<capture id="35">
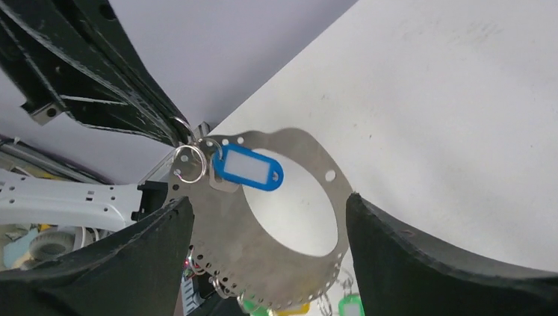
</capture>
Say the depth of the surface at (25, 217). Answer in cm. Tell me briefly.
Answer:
About 41 cm.
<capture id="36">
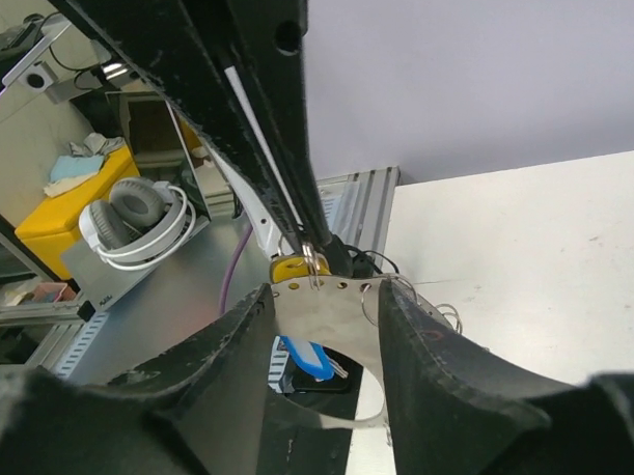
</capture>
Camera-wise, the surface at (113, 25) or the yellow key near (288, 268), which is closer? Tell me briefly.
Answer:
The nearer one is the surface at (113, 25).
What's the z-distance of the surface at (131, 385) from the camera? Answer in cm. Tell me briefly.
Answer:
The surface at (131, 385) sits about 7 cm away.
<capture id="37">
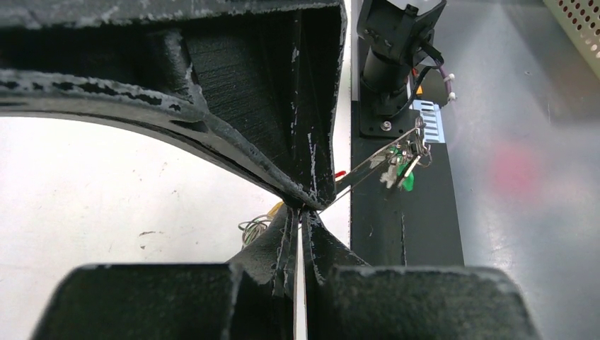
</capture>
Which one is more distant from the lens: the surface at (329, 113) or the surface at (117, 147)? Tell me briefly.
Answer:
The surface at (117, 147), I'd say.
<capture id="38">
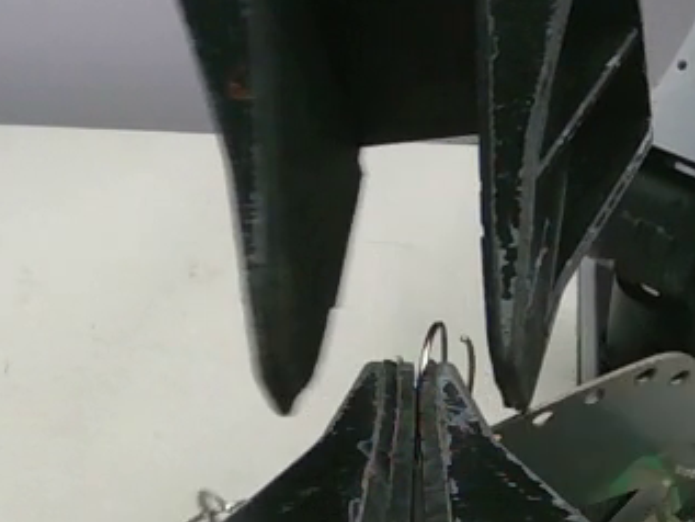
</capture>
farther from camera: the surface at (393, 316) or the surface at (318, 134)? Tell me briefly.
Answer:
The farther one is the surface at (393, 316).
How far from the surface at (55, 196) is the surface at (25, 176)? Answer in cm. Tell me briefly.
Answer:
roughly 4 cm
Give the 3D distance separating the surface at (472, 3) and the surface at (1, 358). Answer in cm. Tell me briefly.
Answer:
roughly 49 cm
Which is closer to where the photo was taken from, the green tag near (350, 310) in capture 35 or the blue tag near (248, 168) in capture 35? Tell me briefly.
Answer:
the blue tag
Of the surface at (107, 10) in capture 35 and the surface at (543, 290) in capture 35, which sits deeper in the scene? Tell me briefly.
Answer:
The surface at (107, 10) in capture 35 is further away.
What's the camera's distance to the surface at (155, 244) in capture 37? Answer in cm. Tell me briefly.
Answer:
Looks like 34 cm.
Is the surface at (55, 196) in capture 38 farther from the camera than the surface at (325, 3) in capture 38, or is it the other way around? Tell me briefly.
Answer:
That would be the surface at (55, 196) in capture 38.
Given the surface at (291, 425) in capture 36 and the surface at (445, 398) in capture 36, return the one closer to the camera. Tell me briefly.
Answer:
Pretty sure it's the surface at (445, 398) in capture 36.
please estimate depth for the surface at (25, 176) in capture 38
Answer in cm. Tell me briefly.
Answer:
76 cm, roughly.
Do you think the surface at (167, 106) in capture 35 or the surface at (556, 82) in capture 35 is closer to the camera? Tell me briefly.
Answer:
The surface at (167, 106) in capture 35, by the look of it.
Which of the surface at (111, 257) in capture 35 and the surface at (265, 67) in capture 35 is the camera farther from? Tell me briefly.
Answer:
The surface at (265, 67) in capture 35 is further.
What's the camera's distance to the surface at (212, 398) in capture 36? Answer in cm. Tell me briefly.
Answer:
Maybe 7 cm.
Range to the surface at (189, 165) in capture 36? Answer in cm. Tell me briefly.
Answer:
I'd estimate 82 cm.
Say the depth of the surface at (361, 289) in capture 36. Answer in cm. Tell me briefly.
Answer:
The depth is 17 cm.
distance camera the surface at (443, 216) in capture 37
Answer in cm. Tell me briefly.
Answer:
Roughly 37 cm.
